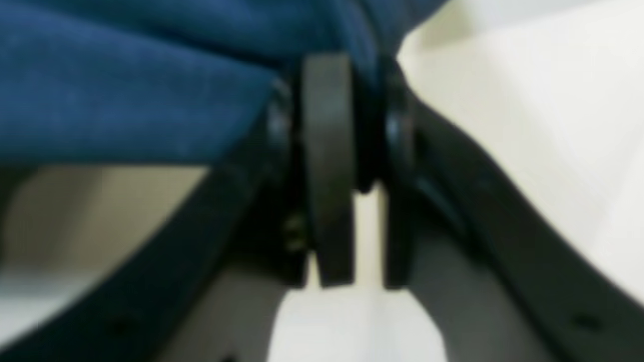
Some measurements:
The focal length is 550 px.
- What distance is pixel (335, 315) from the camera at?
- About 0.218 meters.
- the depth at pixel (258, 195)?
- Pixel (258, 195) sits about 0.084 meters away.
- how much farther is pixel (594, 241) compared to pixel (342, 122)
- Roughly 0.145 meters.
